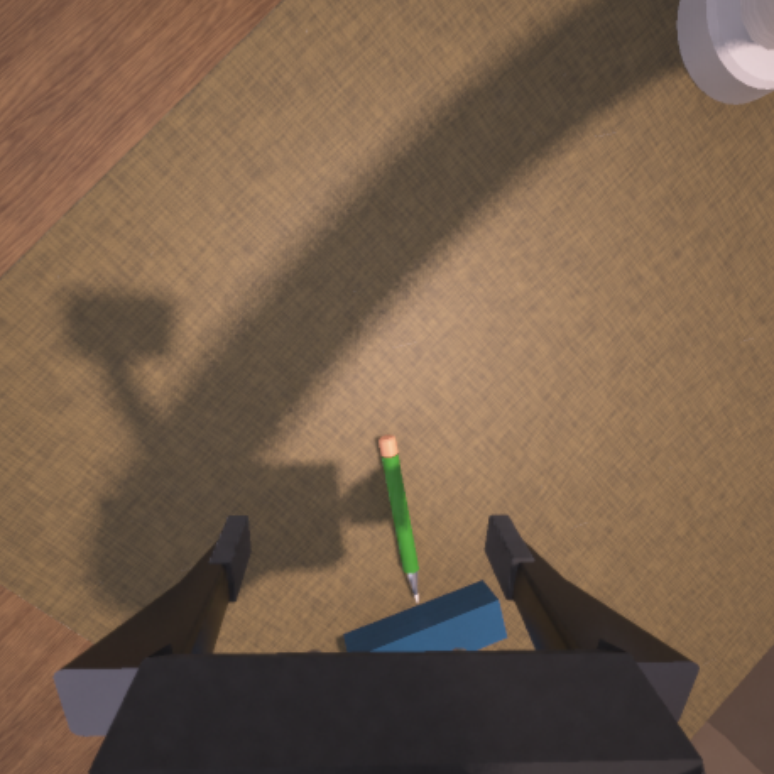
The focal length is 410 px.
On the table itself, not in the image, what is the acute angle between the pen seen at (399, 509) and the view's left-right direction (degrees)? 80 deg
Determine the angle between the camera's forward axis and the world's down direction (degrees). 17 deg
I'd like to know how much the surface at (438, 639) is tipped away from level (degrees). 0 deg
